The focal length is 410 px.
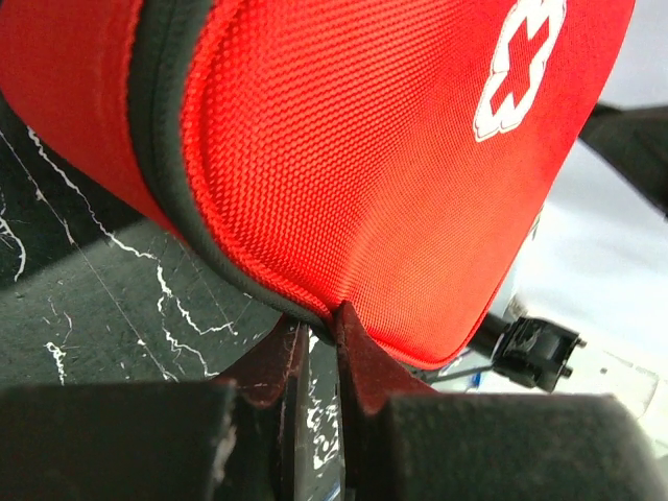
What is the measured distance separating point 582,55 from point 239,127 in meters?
0.19

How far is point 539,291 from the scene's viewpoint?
84.4 cm

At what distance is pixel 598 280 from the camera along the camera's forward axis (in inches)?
29.22

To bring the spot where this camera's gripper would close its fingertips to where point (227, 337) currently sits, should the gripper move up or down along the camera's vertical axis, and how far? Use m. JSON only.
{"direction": "down", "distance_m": 0.029}

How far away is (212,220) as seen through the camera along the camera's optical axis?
0.09 meters

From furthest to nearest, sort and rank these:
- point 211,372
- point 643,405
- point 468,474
point 643,405 → point 211,372 → point 468,474

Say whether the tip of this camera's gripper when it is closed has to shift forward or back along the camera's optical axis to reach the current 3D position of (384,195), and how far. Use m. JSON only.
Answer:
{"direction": "back", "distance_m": 0.022}

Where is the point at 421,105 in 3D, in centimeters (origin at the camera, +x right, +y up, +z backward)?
(2.8, 4.4, -12.2)

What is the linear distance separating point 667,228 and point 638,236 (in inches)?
1.60

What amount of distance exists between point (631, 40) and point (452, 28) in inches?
22.03

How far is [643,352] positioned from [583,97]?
77.1cm

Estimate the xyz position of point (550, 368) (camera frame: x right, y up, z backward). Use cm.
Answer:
(27.6, -14.3, -50.0)

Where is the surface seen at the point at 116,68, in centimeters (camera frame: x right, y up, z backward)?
(-3.8, 3.3, -7.3)

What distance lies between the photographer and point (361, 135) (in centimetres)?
11.0

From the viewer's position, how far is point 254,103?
8.5cm

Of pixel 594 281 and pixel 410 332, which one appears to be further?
pixel 594 281

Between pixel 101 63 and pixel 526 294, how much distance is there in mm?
932

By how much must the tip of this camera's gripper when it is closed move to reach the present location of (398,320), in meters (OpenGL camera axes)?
(0.031, -0.009, -0.017)

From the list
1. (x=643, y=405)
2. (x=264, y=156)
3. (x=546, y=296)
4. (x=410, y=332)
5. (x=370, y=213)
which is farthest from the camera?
(x=546, y=296)

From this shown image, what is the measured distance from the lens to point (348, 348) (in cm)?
9.4

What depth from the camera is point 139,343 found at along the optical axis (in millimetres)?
189

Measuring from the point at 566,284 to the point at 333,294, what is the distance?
81.2cm

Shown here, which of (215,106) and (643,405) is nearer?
(215,106)

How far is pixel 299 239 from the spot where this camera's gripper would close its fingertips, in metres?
0.05

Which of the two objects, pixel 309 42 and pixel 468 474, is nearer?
pixel 468 474

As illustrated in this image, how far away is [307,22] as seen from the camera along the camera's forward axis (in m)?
0.09

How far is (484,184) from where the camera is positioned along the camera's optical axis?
173mm
